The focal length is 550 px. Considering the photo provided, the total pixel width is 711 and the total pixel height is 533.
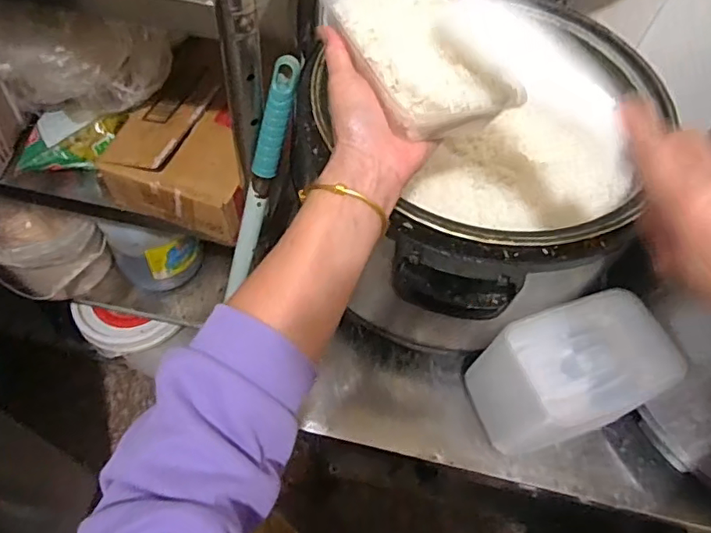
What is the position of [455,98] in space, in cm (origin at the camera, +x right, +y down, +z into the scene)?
(6.5, -10.9, 36.1)

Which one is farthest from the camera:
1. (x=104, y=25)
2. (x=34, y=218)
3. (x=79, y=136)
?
(x=34, y=218)

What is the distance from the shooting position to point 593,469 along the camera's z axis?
62.5 centimetres

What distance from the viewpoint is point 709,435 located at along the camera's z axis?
0.549m

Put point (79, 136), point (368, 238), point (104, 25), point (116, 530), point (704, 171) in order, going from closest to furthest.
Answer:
point (116, 530)
point (704, 171)
point (368, 238)
point (104, 25)
point (79, 136)

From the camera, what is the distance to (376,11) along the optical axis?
385 mm

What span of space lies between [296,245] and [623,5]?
2.236ft

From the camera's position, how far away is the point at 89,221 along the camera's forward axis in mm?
987

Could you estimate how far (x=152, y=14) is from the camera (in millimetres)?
736

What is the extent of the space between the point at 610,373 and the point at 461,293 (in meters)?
0.211

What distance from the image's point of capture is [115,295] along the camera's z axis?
3.570ft

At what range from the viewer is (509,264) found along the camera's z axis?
0.467 meters

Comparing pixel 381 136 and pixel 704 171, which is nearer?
pixel 704 171

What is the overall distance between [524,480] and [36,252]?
855 mm

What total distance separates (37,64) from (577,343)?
0.754 meters

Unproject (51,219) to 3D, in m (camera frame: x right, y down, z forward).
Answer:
(-0.541, -0.083, 0.961)

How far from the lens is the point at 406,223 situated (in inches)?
19.01

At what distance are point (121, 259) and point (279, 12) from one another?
22.67 inches

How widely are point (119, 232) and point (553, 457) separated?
31.91 inches

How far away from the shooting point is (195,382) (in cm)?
32.9

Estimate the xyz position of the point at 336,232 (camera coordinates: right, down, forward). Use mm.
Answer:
(-12, -22, 358)

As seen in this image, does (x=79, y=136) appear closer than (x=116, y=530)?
No

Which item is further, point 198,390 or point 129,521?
point 198,390
